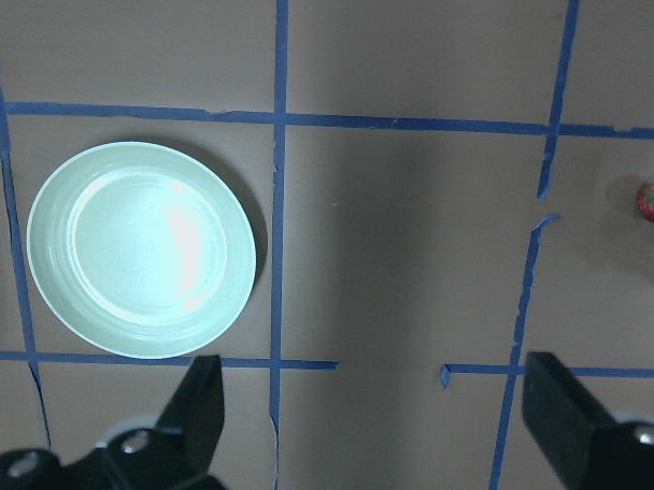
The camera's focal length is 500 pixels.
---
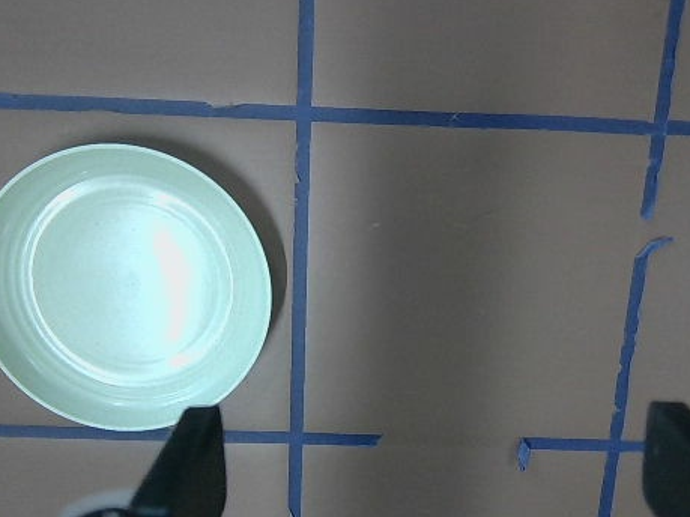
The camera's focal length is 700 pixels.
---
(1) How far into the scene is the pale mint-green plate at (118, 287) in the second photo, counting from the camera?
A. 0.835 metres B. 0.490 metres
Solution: B
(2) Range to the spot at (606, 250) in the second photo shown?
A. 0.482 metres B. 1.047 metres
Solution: A
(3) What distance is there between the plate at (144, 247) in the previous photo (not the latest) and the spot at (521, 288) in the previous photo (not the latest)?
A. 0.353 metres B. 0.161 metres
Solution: A
